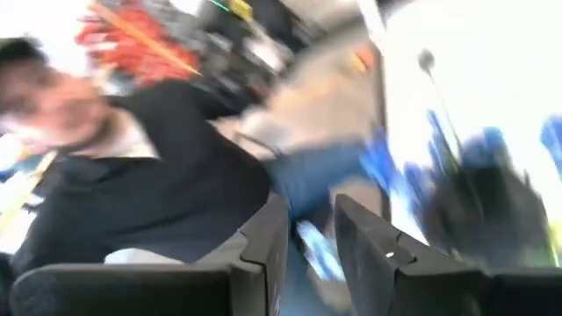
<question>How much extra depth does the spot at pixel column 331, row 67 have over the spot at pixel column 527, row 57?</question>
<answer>~299mm</answer>
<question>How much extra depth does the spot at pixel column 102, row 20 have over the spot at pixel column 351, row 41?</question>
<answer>~1500mm</answer>
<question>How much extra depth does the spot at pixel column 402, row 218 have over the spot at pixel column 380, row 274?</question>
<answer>~359mm</answer>
